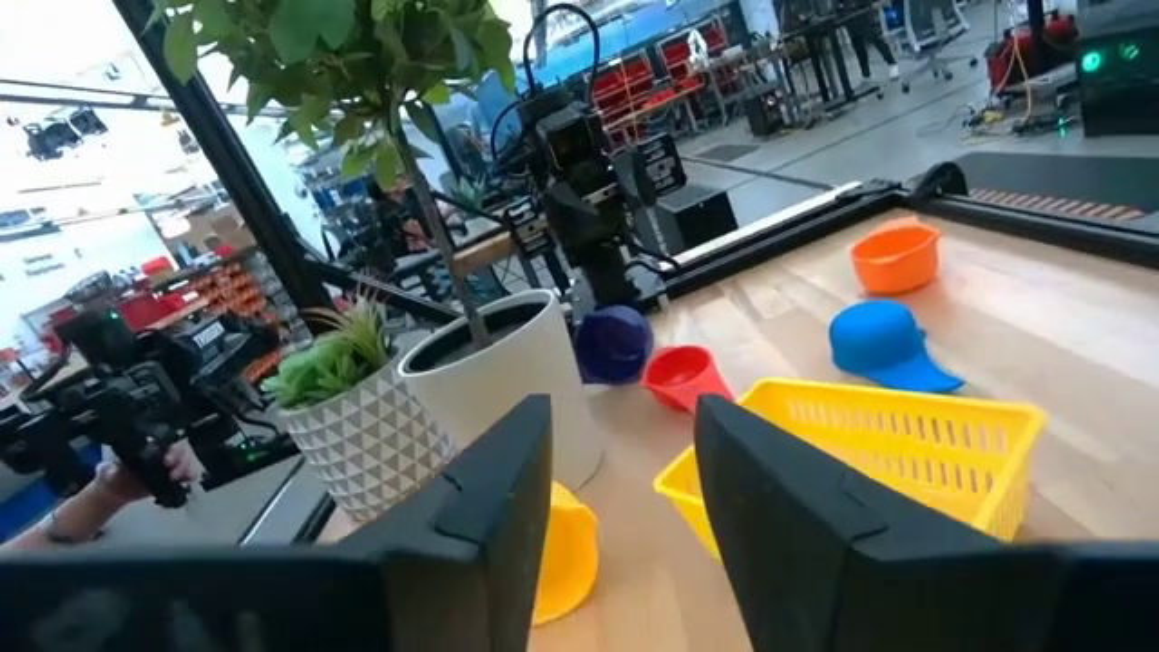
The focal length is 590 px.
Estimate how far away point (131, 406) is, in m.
0.66
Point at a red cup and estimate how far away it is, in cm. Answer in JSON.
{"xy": [681, 377], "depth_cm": 51.9}
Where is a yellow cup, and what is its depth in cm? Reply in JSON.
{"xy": [569, 564], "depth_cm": 34.5}
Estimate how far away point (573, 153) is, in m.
0.58
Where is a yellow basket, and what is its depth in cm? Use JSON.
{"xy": [938, 446], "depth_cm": 30.0}
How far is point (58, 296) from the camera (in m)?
3.42
